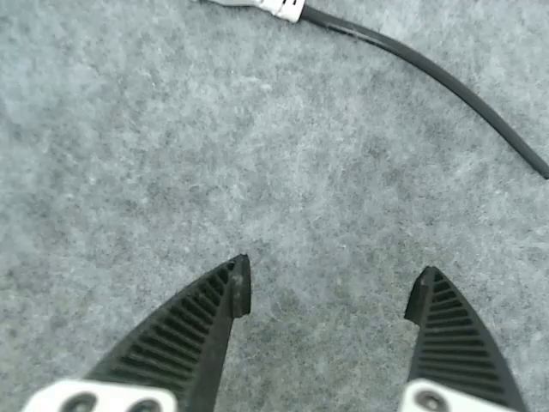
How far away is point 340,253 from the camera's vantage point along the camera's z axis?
0.140 meters

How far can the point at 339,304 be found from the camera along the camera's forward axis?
5.48 inches

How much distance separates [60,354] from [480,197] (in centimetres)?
15.8

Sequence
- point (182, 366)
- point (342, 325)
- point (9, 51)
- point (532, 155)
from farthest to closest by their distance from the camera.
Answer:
point (532, 155) > point (342, 325) > point (9, 51) > point (182, 366)

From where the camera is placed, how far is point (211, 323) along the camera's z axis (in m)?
0.094

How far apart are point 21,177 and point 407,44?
0.138m

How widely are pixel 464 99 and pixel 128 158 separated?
4.96 inches

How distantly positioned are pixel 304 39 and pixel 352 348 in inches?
4.39

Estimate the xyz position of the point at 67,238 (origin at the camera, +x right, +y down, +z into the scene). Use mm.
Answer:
(-65, 10, 117)

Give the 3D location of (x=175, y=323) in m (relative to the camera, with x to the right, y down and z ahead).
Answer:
(-0.025, 0.027, 0.089)

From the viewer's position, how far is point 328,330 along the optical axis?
0.138 metres

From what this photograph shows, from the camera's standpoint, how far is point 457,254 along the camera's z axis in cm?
15.2

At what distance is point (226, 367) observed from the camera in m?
0.129

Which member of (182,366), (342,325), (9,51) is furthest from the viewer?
(342,325)

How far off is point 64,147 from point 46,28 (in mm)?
36

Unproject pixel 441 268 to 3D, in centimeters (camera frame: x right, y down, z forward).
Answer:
(6.1, 2.4, 15.0)

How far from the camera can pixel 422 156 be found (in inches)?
5.83

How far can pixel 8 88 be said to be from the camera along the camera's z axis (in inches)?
4.48

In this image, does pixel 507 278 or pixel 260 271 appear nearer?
pixel 260 271

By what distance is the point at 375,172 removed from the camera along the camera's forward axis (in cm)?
14.3

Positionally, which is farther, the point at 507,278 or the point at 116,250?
the point at 507,278

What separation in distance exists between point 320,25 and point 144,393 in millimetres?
125

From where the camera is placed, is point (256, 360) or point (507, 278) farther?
point (507, 278)
